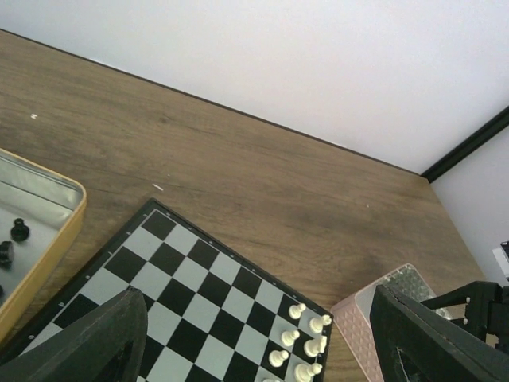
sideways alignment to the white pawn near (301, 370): 4.7 centimetres right
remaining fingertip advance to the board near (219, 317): 17.7 centimetres
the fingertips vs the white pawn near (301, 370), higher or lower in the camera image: higher
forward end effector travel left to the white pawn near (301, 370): 15.4 centimetres
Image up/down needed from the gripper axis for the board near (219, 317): down
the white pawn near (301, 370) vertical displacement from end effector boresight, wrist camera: 24.5 centimetres down
